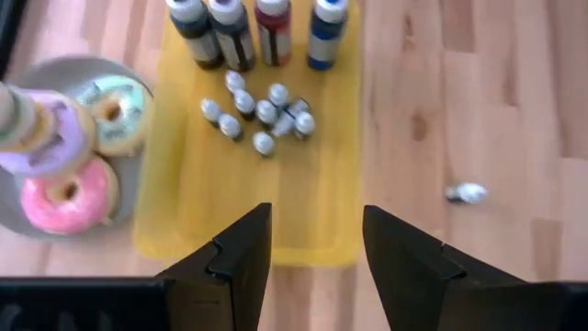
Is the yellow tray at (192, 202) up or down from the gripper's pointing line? Down.
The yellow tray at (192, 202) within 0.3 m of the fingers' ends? Yes.
